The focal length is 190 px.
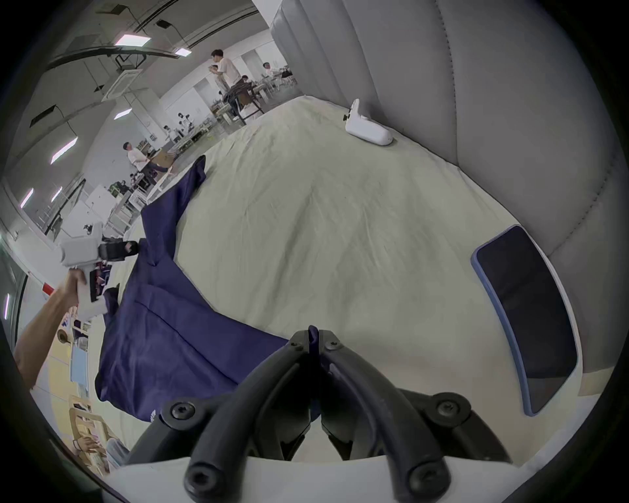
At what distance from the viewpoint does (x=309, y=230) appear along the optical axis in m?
0.210

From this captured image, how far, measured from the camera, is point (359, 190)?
216mm

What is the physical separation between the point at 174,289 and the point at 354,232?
0.956 feet

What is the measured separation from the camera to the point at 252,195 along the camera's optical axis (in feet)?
0.977

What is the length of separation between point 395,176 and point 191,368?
0.347m

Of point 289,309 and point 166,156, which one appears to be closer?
point 289,309

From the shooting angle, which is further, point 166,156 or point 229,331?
point 166,156

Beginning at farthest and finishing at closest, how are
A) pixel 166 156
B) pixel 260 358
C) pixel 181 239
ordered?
1. pixel 166 156
2. pixel 181 239
3. pixel 260 358

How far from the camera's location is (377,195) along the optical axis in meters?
0.202

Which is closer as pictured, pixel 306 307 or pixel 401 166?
pixel 306 307

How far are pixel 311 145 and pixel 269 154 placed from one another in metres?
0.104

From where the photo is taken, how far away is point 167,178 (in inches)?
47.55

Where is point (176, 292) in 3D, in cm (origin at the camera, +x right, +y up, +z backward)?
(-22.3, -6.5, -24.3)

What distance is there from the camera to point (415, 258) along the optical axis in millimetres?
152

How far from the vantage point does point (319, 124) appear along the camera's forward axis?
36.8 cm

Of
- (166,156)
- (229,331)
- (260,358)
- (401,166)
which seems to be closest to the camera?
(260,358)

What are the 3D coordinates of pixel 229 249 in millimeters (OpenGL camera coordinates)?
(-121, 4, -249)

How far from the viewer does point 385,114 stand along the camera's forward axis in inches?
9.91

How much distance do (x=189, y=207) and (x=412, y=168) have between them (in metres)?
0.490

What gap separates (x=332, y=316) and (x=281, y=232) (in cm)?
12.0

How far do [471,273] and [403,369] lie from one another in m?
0.099

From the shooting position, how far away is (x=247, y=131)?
1.910ft

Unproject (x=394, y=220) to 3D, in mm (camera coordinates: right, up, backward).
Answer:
(82, 32, -178)
